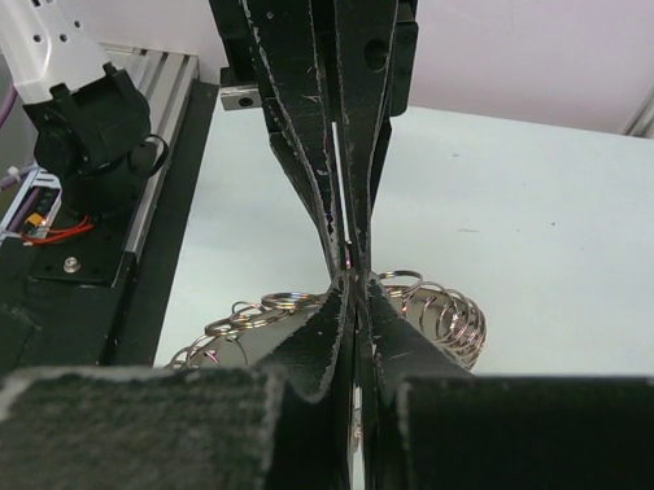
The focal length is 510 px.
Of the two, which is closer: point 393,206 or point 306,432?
point 306,432

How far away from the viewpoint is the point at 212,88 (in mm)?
705

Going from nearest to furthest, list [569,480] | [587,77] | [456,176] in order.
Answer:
[569,480], [456,176], [587,77]

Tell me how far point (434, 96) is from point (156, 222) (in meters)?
0.477

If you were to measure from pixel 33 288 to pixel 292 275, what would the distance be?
22.9 centimetres

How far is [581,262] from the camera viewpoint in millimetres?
577

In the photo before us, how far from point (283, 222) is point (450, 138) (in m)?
0.295

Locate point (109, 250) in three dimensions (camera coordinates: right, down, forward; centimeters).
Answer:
(-20.4, 0.5, 49.1)

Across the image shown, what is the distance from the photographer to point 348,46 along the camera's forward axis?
0.485ft

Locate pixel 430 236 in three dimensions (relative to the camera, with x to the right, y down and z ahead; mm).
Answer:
(118, -10, 572)

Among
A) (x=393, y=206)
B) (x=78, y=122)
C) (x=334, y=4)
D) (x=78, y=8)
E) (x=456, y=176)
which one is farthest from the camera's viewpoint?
(x=78, y=8)

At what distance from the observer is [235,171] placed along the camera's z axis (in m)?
0.600

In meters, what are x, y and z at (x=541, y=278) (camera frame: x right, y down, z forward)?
(0.240, 0.037, 0.552)

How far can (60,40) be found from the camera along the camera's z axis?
39.8 cm

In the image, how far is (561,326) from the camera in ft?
1.684

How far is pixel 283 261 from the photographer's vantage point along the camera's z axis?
1.712ft

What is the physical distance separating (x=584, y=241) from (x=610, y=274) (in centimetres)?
5.0

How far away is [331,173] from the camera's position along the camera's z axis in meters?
0.167

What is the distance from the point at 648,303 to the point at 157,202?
21.88 inches

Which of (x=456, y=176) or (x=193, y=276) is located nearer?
(x=193, y=276)

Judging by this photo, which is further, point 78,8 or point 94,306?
point 78,8

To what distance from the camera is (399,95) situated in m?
0.202

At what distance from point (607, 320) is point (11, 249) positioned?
23.52 inches
